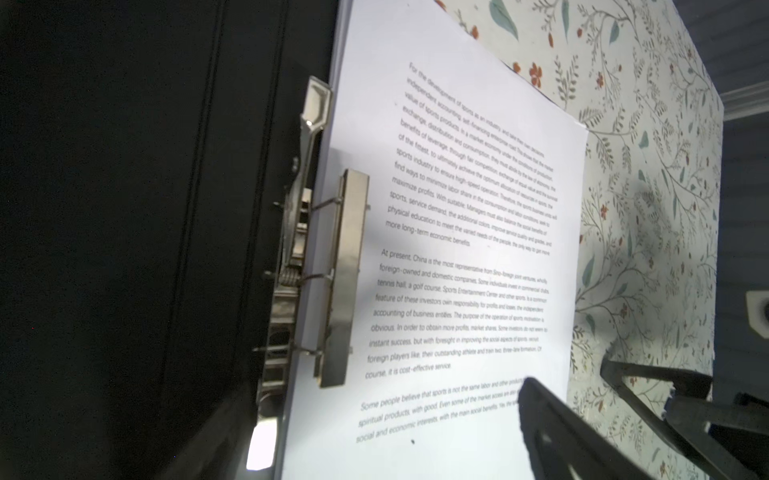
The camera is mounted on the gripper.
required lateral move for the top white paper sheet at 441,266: right
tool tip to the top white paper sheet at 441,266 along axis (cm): 6.1
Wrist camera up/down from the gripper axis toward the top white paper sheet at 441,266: up
